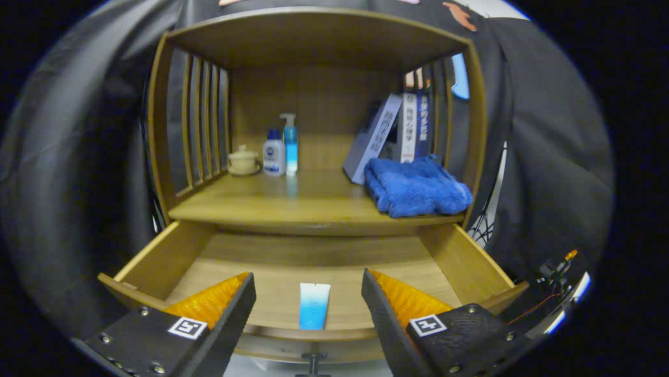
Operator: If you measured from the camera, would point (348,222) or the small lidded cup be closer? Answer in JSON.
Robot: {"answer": "point (348,222)"}
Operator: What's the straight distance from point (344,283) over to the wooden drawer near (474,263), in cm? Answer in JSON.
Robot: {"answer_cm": 22.5}
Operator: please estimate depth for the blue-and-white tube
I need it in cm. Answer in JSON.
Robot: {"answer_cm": 26.3}
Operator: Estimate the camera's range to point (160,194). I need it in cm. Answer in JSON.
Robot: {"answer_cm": 25.7}
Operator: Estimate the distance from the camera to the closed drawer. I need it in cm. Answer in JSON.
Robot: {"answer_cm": null}
